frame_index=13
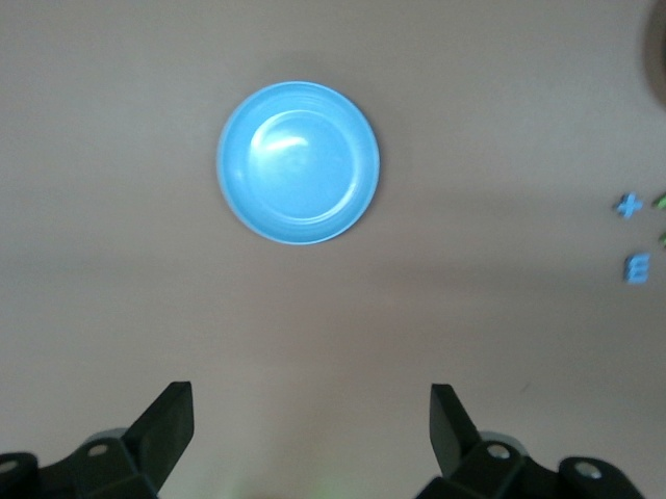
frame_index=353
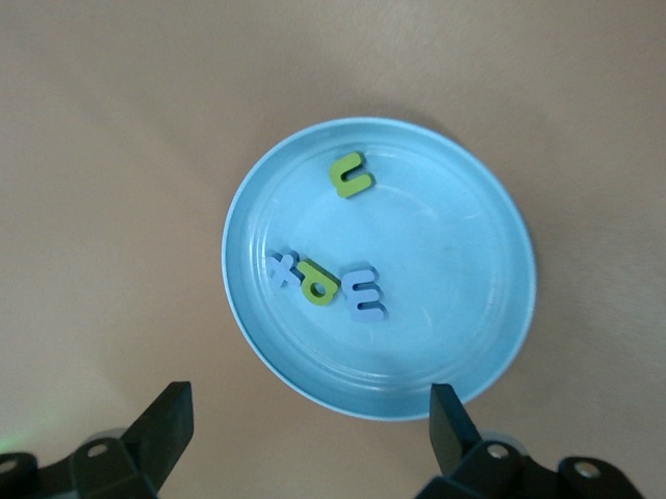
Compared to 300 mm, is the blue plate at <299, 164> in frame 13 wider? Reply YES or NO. NO.
